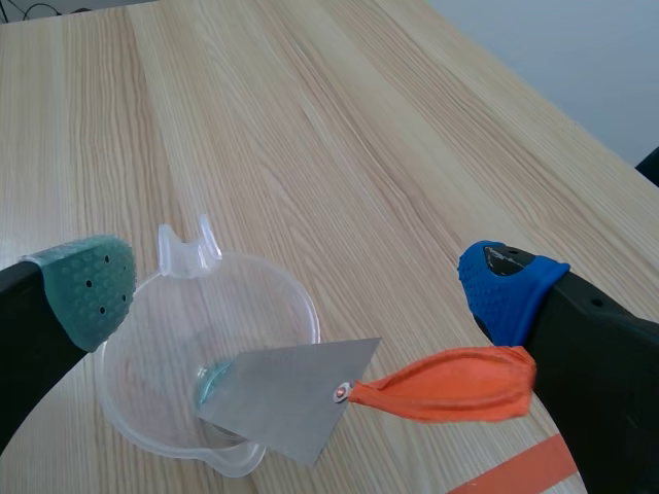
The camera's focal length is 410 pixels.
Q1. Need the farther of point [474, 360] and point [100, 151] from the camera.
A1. Point [100, 151].

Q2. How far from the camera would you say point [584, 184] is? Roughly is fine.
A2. About 14 inches.

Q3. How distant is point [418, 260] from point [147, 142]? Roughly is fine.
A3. About 11 inches.

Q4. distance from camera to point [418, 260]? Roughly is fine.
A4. About 12 inches.

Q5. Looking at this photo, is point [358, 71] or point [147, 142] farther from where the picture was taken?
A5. Point [358, 71].

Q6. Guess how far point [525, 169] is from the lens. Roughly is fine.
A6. About 15 inches.

